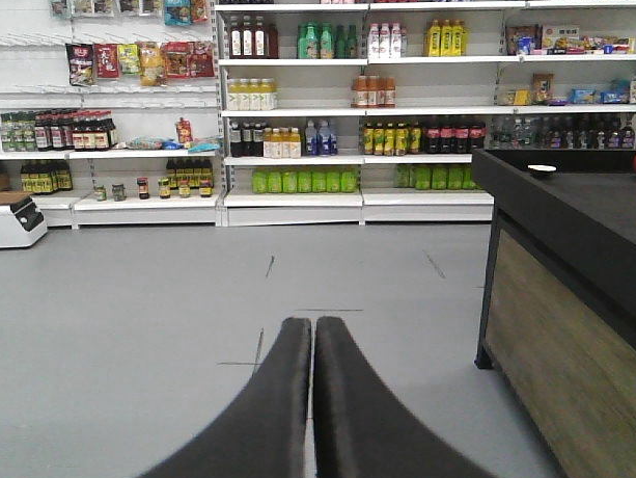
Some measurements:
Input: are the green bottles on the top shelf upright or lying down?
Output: upright
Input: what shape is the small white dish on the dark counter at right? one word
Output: round
Input: what is distance of the counter seen at (562, 202) to the camera
(in feet)
Output: 3.5 ft
Input: Report the depth value at pixel (512, 302). (in feet)
Output: 4.8 ft
Input: Work out which of pixel (611, 381) and pixel (430, 243) is closer to the camera.
Output: Pixel (611, 381)
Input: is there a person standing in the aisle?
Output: No, there's nobody in view.
